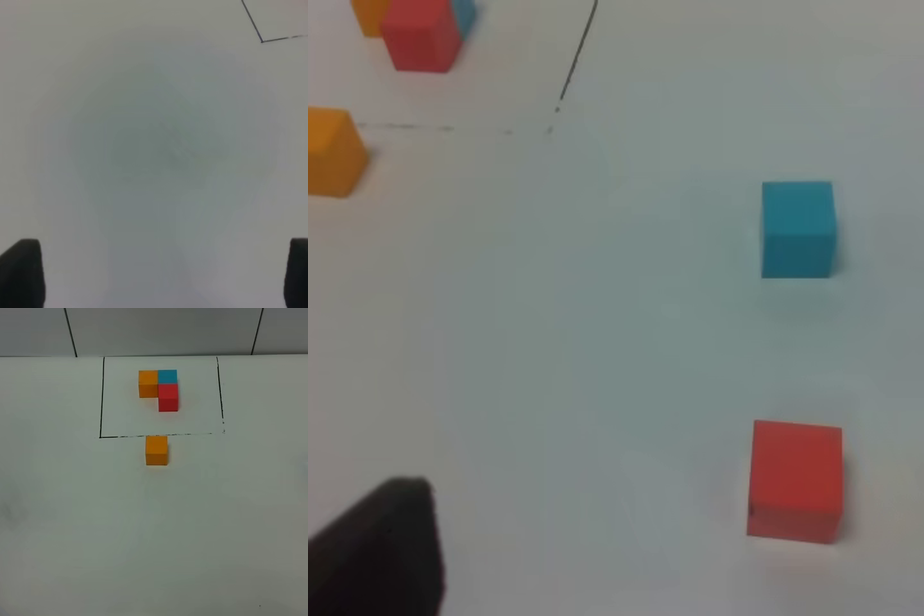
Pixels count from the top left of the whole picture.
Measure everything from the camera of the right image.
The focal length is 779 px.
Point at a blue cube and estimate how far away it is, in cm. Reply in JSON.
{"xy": [797, 227], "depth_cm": 42.6}
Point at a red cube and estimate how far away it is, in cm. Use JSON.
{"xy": [795, 481], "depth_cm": 33.2}
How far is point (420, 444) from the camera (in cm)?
37.9
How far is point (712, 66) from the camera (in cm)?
57.1
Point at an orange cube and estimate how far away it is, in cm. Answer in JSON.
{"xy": [316, 149], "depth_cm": 46.3}
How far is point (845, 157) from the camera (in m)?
0.513
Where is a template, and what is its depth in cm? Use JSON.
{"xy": [421, 34], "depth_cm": 54.1}
